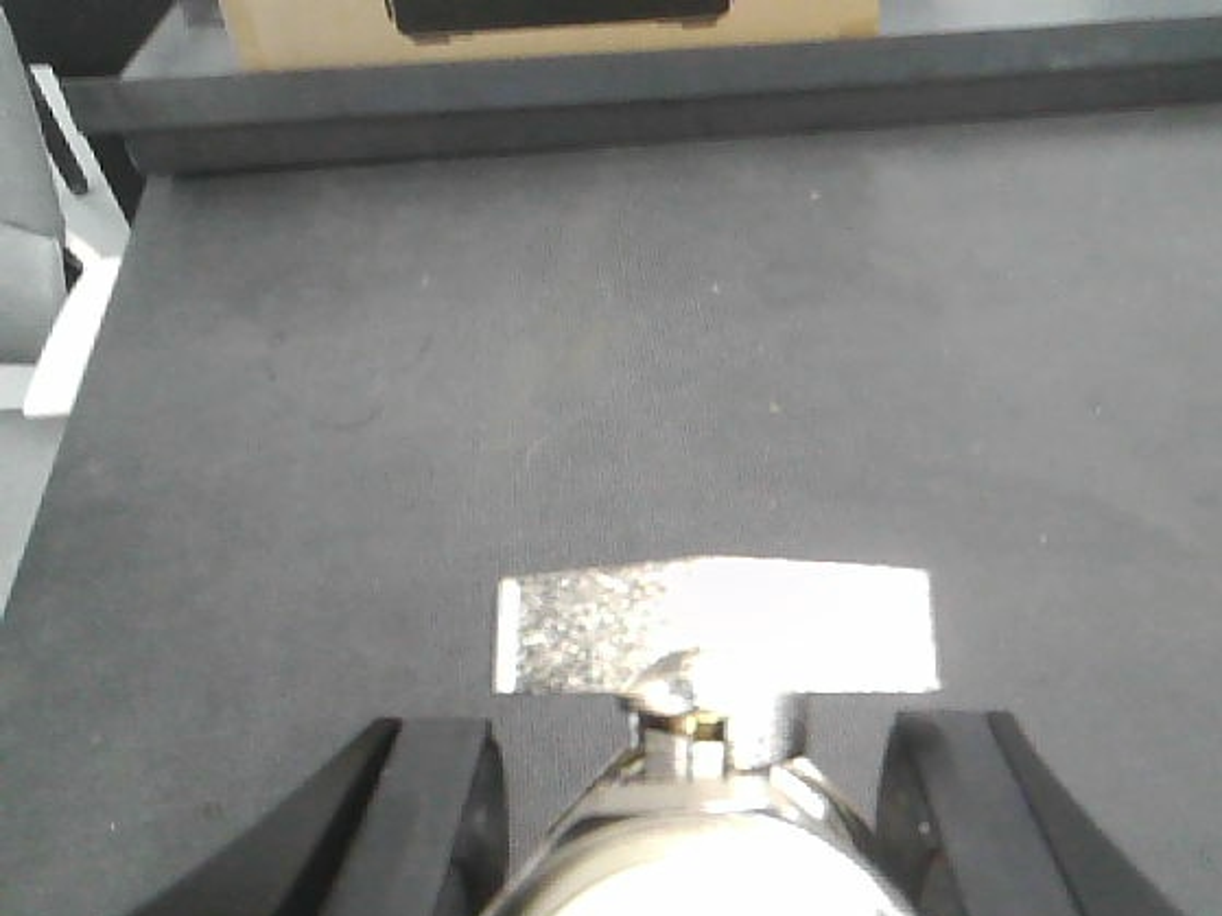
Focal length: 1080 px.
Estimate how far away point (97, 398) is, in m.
0.675
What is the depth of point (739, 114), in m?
0.789
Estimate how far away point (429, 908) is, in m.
0.090
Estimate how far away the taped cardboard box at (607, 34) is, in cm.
76.7
